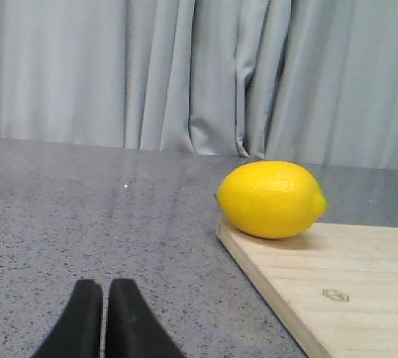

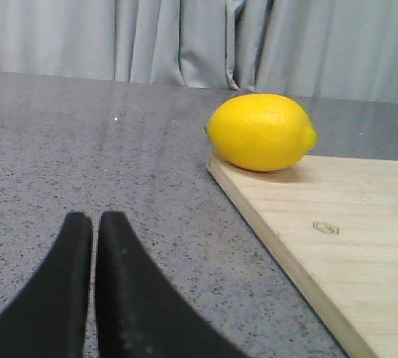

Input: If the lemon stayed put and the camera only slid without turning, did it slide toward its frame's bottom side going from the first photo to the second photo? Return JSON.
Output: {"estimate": "yes"}
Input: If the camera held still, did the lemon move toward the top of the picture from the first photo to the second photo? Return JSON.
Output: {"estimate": "yes"}
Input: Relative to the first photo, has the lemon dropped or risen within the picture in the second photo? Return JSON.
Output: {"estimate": "risen"}
